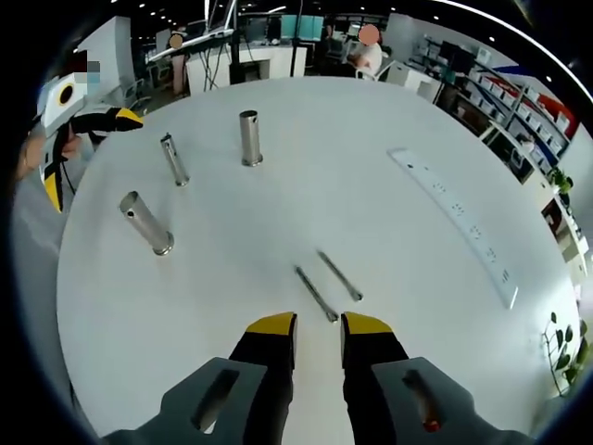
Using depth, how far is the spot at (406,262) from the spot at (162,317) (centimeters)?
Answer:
22.3 centimeters.
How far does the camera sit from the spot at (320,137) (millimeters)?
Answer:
270 millimeters.
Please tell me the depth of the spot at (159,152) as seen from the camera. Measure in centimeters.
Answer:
22.9 centimeters.
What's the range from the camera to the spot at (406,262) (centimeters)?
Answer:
16.9 centimeters.
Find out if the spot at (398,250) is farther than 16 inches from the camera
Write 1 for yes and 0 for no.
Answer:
0
